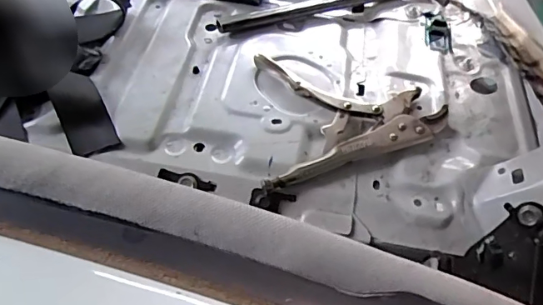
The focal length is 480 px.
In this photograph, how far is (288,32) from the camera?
2.003 ft

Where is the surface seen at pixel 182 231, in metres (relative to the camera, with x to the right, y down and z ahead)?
(-0.034, 0.030, 0.186)

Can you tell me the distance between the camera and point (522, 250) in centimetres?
42.8

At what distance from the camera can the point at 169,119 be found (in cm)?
51.4

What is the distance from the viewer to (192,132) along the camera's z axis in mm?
507

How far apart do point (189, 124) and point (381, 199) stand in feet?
0.70

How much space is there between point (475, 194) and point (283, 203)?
7.25 inches

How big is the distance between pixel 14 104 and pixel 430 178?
443 millimetres

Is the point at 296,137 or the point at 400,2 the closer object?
the point at 296,137

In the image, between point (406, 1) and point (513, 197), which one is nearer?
point (513, 197)

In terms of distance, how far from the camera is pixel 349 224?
18.24 inches

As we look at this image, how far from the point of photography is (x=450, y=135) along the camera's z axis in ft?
1.71

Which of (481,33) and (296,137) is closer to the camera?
(296,137)

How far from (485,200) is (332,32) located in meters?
0.28

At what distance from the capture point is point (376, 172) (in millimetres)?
494

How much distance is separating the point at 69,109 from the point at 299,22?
301 mm

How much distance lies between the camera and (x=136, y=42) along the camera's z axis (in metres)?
0.60

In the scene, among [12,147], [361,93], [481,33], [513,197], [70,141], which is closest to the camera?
[12,147]

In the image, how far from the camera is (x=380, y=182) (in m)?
0.49

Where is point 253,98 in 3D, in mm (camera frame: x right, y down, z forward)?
(-20, -59, 531)

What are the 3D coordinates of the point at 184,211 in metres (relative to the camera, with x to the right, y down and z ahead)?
(-0.033, 0.023, 0.186)

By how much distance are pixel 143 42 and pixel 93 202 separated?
1.454 ft

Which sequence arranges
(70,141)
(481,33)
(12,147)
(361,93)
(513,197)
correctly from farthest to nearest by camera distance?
1. (481,33)
2. (361,93)
3. (70,141)
4. (513,197)
5. (12,147)
